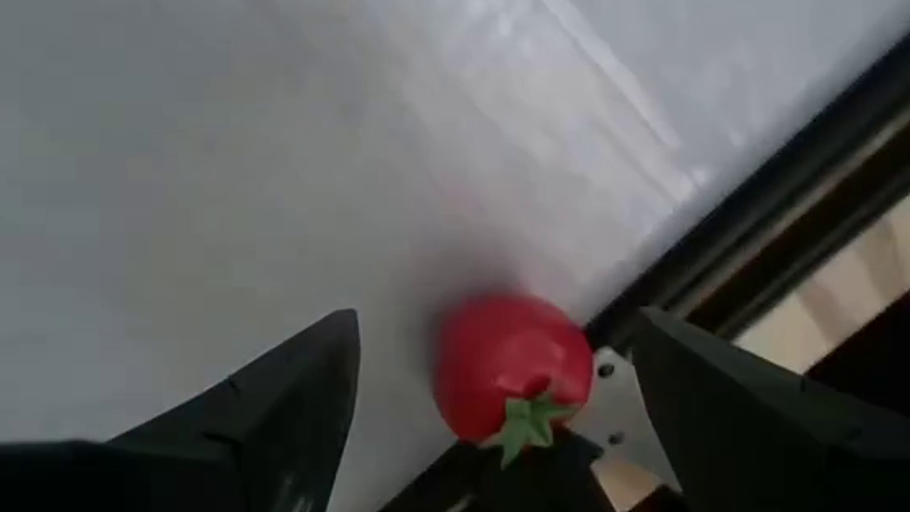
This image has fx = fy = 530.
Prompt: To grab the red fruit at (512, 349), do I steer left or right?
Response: Right, that's it.

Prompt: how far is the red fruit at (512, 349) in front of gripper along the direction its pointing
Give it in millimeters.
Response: 82 mm forward.

